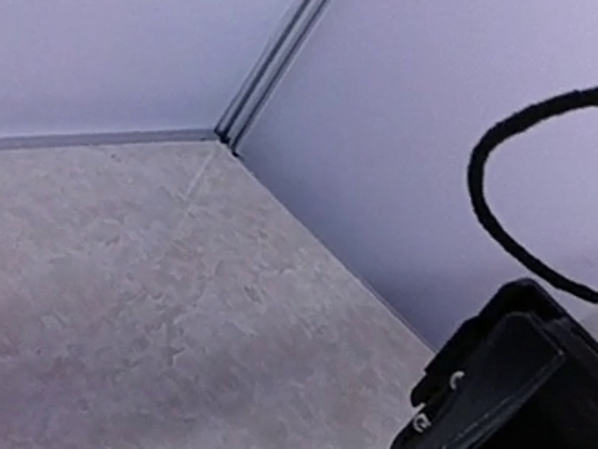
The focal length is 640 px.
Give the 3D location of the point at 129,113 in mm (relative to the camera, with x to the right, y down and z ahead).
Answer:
(-205, -132, 750)

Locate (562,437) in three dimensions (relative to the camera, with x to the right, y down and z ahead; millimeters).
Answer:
(77, 64, 173)

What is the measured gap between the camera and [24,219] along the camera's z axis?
51.8 cm

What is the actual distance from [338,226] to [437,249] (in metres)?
0.143

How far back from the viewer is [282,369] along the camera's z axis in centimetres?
55.2

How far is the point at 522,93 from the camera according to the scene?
71.1 centimetres

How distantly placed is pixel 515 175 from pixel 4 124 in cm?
57.1

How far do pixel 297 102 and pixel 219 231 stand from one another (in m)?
0.287

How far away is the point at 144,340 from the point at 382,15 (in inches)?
20.78

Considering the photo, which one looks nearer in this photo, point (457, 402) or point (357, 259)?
point (457, 402)

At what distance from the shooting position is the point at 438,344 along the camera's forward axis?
804 mm

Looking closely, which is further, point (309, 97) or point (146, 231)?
point (309, 97)

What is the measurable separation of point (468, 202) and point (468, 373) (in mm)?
625

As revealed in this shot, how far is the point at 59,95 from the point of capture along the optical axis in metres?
0.635

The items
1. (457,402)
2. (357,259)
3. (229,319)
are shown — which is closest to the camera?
(457,402)

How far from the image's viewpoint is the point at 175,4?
670 millimetres

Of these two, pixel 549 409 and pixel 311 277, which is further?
pixel 311 277

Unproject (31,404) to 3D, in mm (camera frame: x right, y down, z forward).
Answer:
(-176, 115, 384)

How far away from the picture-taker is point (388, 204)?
82.3cm

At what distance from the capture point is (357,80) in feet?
2.725

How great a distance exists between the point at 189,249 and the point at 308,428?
21.1 centimetres

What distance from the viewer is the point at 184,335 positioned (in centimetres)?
51.9

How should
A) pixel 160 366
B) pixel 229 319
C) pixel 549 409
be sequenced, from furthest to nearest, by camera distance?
pixel 229 319 → pixel 160 366 → pixel 549 409
